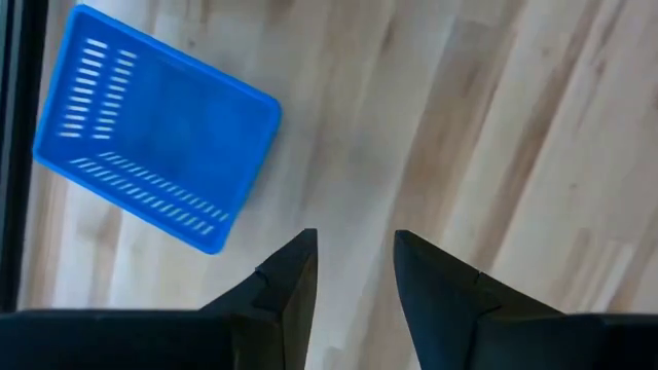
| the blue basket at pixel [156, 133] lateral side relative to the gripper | left |
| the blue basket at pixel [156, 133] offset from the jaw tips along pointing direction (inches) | 7.1 |
